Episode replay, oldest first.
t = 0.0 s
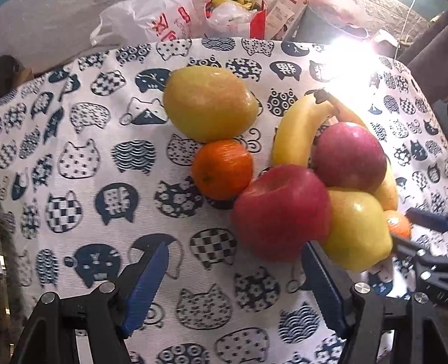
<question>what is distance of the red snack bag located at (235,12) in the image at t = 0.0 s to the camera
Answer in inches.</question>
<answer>17.9 in.</answer>
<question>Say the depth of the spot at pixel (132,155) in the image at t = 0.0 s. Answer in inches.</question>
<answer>7.2 in.</answer>
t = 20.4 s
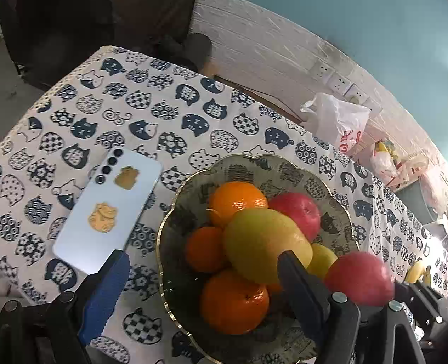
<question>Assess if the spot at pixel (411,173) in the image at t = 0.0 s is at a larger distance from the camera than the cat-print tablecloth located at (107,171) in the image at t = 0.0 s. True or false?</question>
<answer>True.</answer>
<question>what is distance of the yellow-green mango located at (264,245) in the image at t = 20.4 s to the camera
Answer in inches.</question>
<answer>6.4 in.</answer>
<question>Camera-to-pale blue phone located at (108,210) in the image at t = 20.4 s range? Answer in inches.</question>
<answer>8.5 in.</answer>
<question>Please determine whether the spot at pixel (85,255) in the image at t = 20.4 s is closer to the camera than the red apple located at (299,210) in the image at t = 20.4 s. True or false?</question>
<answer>True.</answer>
